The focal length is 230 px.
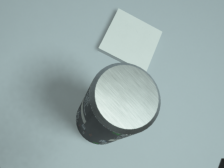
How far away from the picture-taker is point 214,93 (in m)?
0.37

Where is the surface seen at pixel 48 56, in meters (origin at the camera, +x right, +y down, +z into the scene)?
(-0.088, -0.037, 0.325)

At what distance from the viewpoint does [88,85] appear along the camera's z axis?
327 mm

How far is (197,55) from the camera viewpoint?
1.279ft

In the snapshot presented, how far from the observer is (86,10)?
36.4 centimetres

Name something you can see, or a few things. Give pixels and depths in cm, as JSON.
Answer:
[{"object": "tile", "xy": [130, 40], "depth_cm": 35.7}, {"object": "can", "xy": [118, 104], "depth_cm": 19.8}]

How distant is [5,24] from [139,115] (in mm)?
238

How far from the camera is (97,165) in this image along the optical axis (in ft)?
0.97

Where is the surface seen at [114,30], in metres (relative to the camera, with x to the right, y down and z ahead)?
(0.004, -0.079, 0.356)

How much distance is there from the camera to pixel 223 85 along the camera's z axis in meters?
0.38

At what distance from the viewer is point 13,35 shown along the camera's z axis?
1.058ft

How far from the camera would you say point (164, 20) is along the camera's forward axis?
396 millimetres
